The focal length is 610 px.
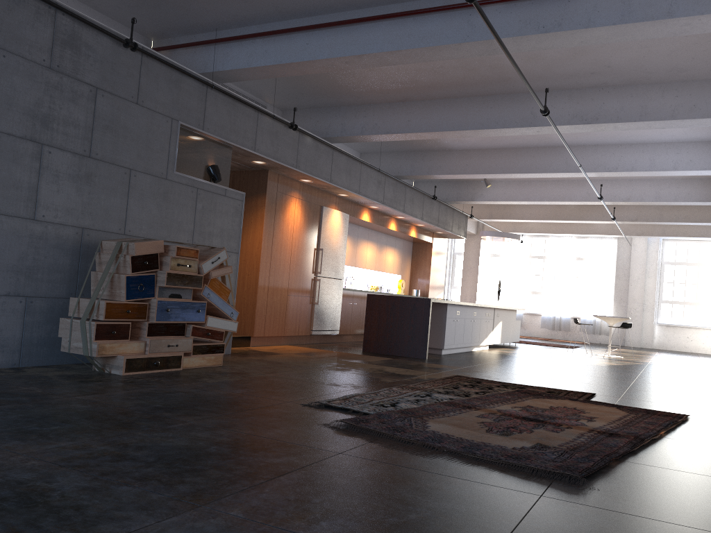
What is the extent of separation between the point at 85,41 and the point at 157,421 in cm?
408

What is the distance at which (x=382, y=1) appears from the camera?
6405mm

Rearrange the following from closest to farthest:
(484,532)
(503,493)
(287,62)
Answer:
1. (484,532)
2. (503,493)
3. (287,62)

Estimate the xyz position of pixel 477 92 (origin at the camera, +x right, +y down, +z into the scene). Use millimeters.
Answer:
(1378, -2703, 8870)

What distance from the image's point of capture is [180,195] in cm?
715

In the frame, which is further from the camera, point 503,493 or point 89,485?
point 503,493

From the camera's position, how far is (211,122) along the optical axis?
753cm

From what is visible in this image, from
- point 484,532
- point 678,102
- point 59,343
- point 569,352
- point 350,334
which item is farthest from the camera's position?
point 569,352

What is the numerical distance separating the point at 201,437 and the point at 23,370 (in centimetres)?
277

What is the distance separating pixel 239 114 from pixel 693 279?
1782 centimetres

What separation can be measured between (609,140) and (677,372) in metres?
4.42

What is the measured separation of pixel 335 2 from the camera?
256 inches

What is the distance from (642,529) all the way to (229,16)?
668 centimetres

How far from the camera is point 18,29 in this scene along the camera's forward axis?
17.5 ft

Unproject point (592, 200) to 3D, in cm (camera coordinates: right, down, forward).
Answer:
(473, -177, 1380)

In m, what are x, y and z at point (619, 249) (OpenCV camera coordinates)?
(8.29, -1.06, 21.48)

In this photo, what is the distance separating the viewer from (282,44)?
23.1 feet

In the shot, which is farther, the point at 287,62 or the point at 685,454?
the point at 287,62

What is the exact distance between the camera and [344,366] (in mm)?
7703

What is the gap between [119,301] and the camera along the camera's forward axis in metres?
5.65

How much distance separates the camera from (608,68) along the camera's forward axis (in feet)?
25.0

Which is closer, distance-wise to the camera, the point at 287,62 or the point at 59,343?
the point at 59,343

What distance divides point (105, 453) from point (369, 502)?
1373 mm
